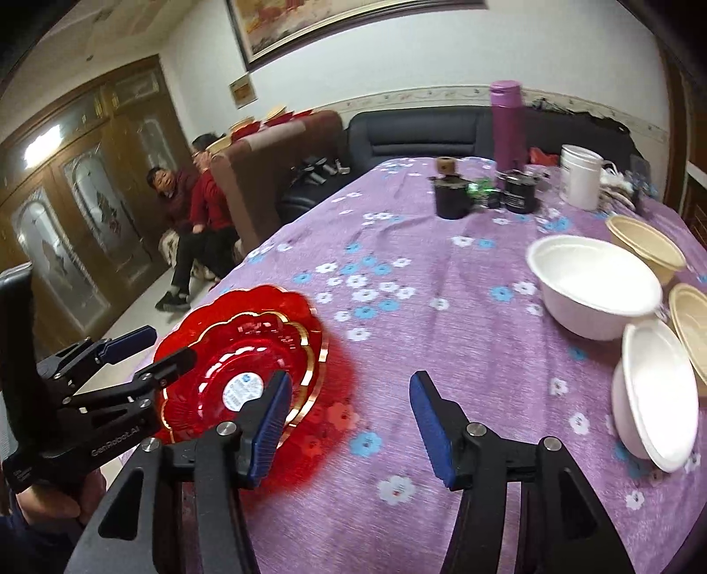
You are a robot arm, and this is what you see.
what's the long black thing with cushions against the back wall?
a sofa
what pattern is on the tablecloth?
It has white and blue flowers scattered on a purple background.
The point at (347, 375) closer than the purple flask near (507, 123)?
yes
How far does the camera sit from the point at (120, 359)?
The camera is 15.9 cm from the point at (120, 359).
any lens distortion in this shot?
yes, wide-angle, edges look curved
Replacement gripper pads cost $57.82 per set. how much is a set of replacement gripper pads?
$57.82
